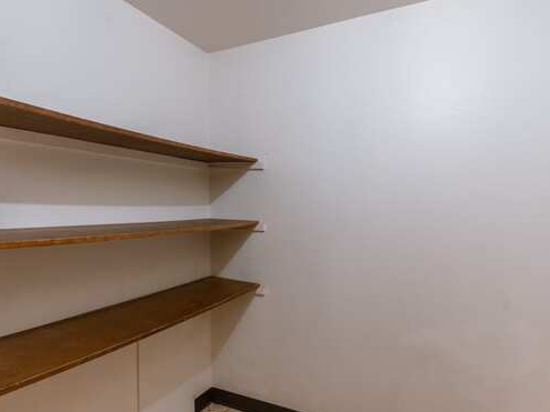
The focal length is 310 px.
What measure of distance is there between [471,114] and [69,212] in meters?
1.76

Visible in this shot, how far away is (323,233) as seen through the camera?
1.66m

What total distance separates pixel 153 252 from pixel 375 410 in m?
1.40

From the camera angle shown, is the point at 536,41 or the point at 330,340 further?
the point at 330,340

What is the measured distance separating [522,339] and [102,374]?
6.04 ft

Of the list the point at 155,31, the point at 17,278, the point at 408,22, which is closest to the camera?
the point at 17,278

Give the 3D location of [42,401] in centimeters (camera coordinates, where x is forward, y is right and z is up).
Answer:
(126, -87, -74)

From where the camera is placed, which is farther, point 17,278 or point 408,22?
point 408,22

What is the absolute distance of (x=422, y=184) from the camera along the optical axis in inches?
56.1

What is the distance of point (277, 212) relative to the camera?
5.93ft

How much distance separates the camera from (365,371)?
155 centimetres

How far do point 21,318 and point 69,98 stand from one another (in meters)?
0.86

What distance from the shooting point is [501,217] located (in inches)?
49.6

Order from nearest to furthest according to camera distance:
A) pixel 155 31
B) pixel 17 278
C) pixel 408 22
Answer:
pixel 17 278 → pixel 408 22 → pixel 155 31

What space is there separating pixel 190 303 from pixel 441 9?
1827mm

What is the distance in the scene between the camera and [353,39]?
1.59m

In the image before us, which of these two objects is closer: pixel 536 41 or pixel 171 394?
pixel 536 41

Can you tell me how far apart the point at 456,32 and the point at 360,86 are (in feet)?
1.55

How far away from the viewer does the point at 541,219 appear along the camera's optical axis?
46.8 inches

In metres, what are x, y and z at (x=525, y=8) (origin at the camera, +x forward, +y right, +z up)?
(1.22, 1.05, 0.83)

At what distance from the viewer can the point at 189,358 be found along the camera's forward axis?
188 centimetres

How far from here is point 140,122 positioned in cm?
165

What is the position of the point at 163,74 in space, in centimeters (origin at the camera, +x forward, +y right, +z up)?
(177, -59, 71)
